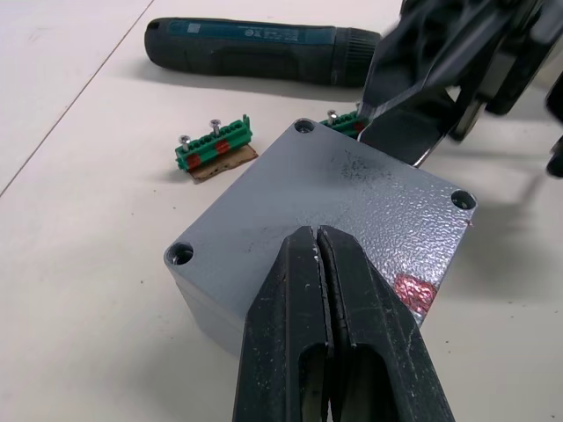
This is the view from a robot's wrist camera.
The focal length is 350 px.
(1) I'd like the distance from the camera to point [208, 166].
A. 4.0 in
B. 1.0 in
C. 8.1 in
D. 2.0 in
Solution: C.
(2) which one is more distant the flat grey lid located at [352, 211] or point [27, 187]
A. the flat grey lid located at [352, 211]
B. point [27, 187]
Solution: B.
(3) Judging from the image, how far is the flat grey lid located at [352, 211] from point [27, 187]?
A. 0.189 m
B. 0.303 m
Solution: A.
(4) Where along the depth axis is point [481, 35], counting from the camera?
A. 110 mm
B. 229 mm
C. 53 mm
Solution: A.
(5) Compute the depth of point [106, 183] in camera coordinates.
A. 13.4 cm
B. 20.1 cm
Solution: B.
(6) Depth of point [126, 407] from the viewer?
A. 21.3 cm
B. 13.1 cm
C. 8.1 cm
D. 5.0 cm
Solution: B.
